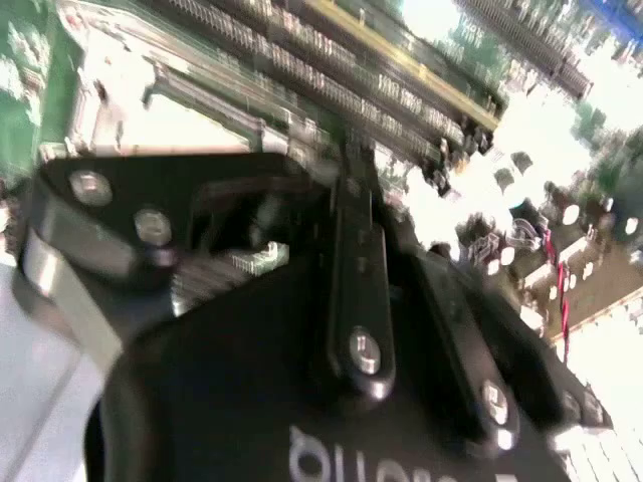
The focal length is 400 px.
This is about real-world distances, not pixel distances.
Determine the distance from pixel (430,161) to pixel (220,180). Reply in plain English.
distance from pixel (430,161) to pixel (220,180) is roughly 85 mm
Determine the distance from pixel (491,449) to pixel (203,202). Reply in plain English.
distance from pixel (491,449) to pixel (203,202) is roughly 76 mm
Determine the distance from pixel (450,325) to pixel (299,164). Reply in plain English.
distance from pixel (450,325) to pixel (299,164) is roughly 65 mm
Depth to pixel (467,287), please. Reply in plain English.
The distance from the camera to pixel (467,287) is 113 mm.
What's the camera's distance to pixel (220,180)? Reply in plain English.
Pixel (220,180) sits 96 mm from the camera.
